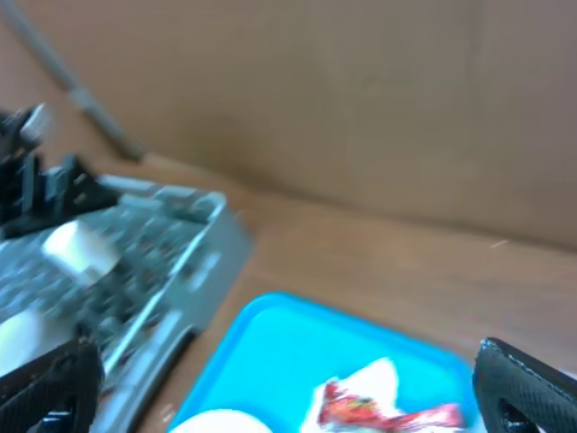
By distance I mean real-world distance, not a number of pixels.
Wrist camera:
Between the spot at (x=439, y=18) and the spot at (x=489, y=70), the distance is 6.5 cm.
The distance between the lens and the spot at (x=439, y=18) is 33.0 cm.
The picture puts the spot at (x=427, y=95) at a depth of 39.4 cm.
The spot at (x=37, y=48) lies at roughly 79.7 cm from the camera.
